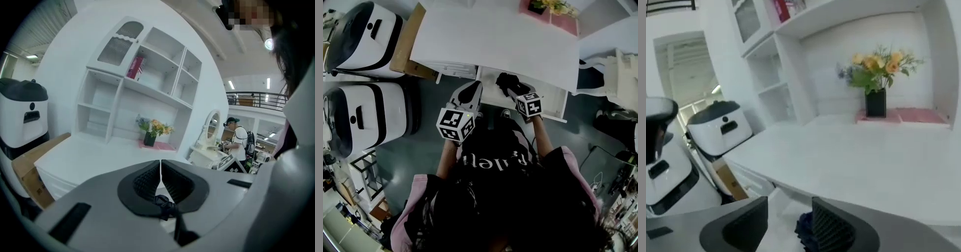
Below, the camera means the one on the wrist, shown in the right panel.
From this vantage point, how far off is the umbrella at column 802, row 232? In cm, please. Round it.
18cm, roughly.
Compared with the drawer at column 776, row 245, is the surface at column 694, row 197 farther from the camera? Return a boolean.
true
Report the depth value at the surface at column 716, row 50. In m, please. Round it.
It's roughly 1.11m from the lens.
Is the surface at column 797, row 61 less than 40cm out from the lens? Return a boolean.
false
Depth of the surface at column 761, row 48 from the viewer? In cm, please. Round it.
Approximately 59cm.
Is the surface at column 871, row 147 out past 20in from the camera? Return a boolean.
false
